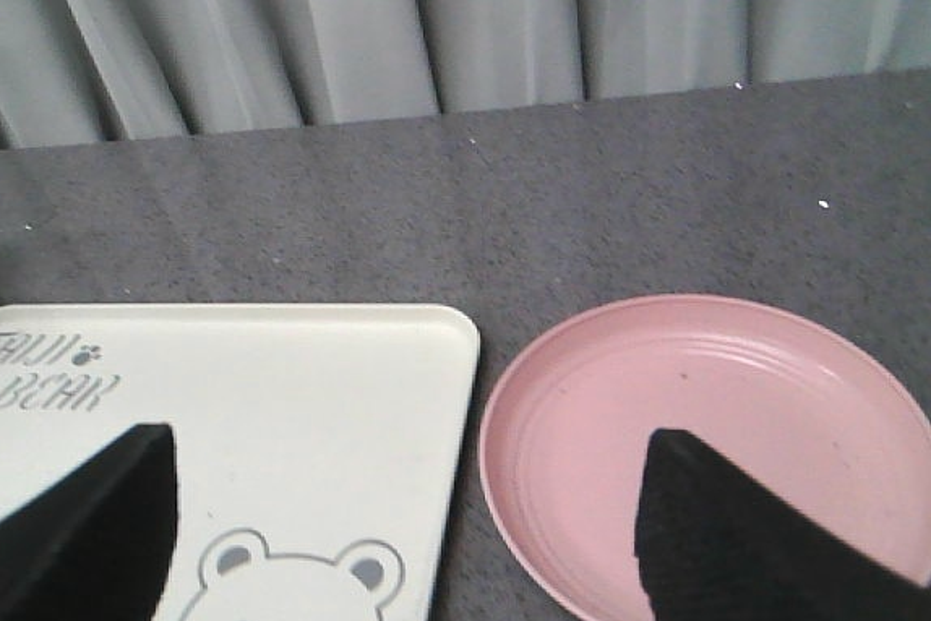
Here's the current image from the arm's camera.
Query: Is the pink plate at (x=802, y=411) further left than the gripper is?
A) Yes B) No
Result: B) No
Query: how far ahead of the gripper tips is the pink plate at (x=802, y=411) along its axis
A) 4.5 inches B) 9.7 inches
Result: B) 9.7 inches
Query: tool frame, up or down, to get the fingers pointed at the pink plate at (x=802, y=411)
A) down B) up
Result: A) down
